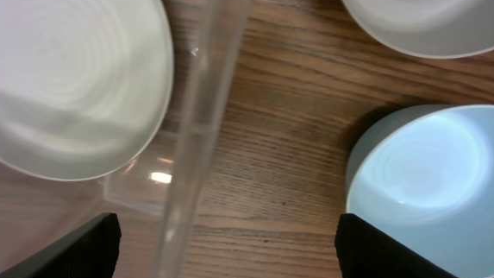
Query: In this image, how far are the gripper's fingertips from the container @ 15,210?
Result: approx. 269 mm
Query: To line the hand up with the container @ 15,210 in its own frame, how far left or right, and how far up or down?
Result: left 202 mm, down 113 mm
